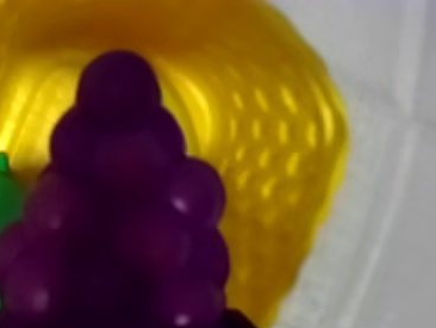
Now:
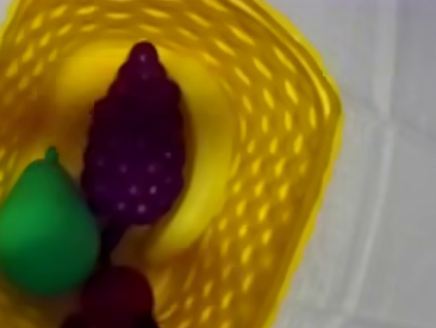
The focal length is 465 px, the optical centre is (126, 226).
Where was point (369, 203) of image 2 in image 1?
[379, 214]
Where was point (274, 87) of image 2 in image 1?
[268, 90]
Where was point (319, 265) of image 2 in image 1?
[314, 282]
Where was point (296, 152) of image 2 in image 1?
[288, 172]
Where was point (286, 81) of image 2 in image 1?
[283, 87]
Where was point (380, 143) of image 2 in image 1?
[398, 145]
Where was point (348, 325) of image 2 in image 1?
out of view
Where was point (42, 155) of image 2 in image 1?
out of view
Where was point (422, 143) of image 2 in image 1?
out of view
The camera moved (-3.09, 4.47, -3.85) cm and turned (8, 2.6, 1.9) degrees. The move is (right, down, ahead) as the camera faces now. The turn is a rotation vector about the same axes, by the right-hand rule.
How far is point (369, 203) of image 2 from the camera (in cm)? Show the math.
Match in image 1: (379, 214)
Lens distortion: too large to triangulate
Estimated depth: about 33.0 cm
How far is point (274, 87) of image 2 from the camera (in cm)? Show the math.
Match in image 1: (268, 90)
Lens distortion: too large to triangulate
Estimated depth: about 25.6 cm
